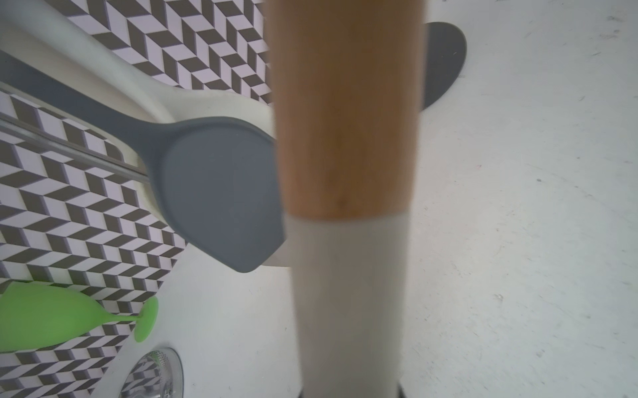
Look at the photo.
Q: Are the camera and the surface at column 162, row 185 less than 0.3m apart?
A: yes
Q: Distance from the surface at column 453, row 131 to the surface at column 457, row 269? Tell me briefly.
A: Just about 0.131m.
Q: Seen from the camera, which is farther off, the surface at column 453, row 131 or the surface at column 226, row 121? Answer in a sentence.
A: It would be the surface at column 453, row 131.
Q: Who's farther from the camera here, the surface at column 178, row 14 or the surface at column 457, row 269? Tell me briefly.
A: Probably the surface at column 178, row 14.
